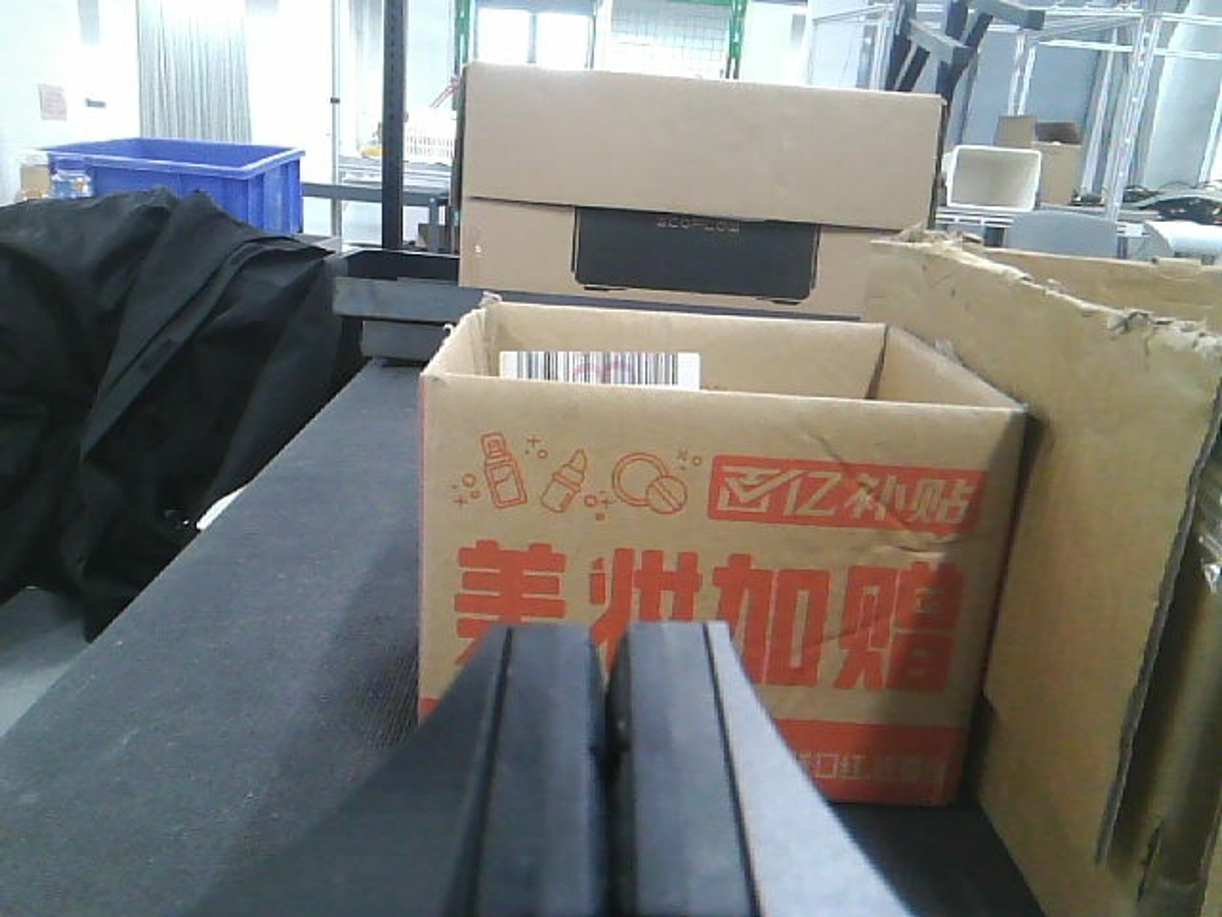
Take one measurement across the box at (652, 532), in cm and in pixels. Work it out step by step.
True size ≈ 19.8 cm
Opposite edges: (422, 500), (995, 580)
Size in the image = sqrt((995 - 422)^2 + (580 - 500)^2) = 579 px
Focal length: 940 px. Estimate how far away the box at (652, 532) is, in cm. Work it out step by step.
Distance from the camera = focal length * true size / size in the image = 940 * 19.8 / 579 = 32.1 cm
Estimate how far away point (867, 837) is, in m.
0.337
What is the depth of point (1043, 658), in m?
0.302
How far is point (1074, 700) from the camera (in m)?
0.283
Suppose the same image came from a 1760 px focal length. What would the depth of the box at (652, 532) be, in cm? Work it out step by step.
Distance from the camera = focal length * true size / size in the image = 1760 * 19.8 / 579 = 60.2 cm
